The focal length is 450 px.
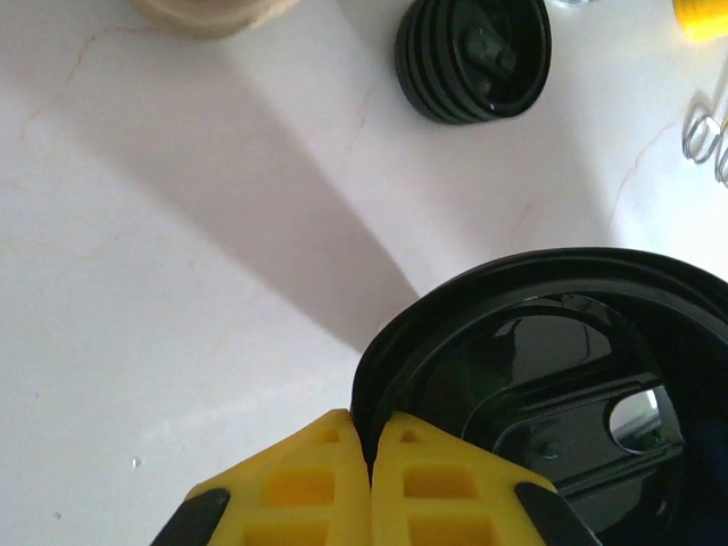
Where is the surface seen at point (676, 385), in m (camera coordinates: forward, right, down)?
(0.095, 0.067, 0.024)

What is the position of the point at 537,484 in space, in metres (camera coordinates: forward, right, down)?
(0.064, 0.025, 0.030)

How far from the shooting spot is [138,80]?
0.797 feet

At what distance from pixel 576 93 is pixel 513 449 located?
36.6 cm

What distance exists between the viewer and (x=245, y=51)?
26.3cm

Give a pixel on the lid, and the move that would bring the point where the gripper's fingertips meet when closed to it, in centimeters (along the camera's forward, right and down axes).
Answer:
(536, 374), offset (0.8, 3.7, -1.2)

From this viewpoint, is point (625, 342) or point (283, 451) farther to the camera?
point (625, 342)

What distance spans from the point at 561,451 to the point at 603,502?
14mm

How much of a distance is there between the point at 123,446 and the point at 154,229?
13.7cm

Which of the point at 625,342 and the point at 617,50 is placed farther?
the point at 617,50

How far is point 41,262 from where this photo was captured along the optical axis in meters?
0.24

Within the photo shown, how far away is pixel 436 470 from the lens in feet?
0.23

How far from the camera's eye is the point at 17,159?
0.23m

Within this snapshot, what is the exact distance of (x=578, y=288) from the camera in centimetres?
7.9

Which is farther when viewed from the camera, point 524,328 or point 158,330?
point 158,330

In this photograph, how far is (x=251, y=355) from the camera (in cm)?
29.9

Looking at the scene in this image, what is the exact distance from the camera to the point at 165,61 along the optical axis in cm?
24.7

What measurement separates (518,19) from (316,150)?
151 millimetres
